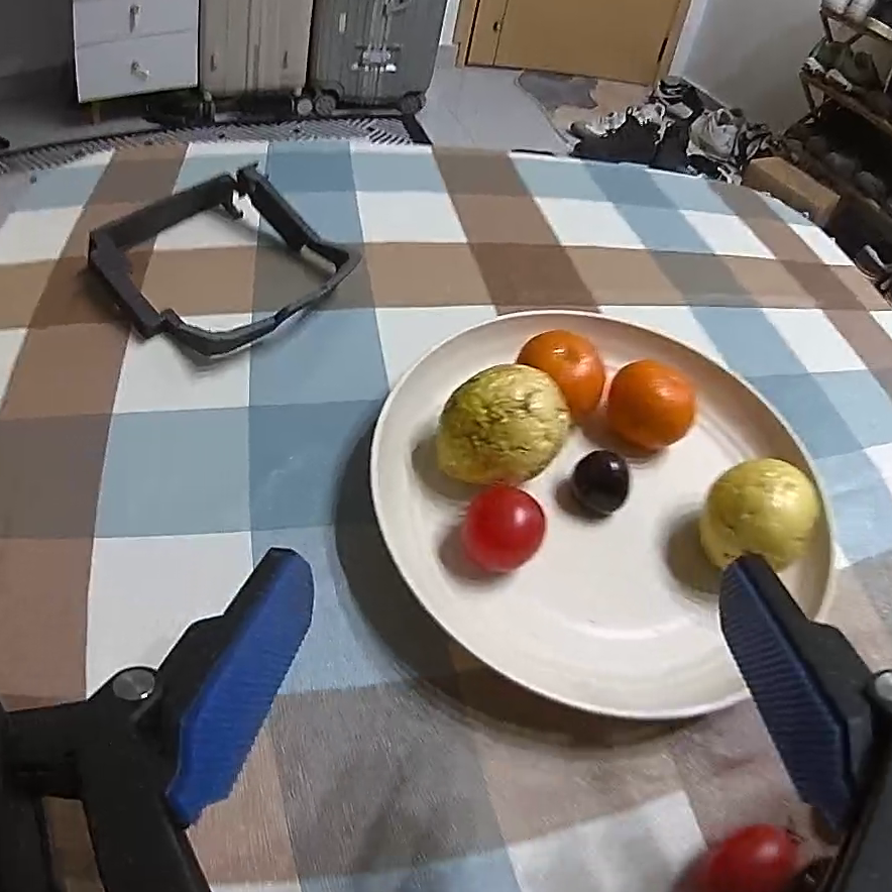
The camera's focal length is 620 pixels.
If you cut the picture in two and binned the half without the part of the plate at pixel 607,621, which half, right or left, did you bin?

left

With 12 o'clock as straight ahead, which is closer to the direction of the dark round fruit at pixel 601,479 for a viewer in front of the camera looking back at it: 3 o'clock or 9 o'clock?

9 o'clock

